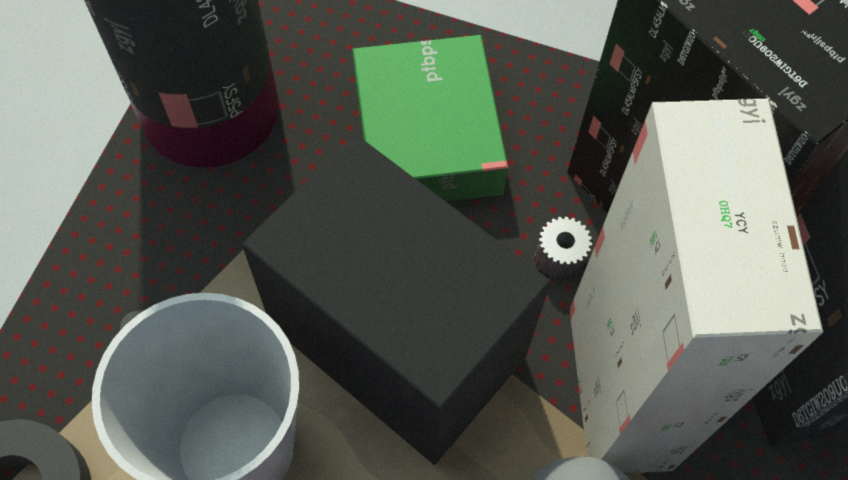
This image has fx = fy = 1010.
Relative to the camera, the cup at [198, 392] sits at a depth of 46.8 cm.
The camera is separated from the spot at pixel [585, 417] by 47.6 cm.
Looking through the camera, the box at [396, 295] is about 40.4 cm away.
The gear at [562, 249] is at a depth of 49.8 cm.
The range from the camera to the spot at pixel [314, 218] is 41.8 cm.
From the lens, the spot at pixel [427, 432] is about 43.1 cm away.
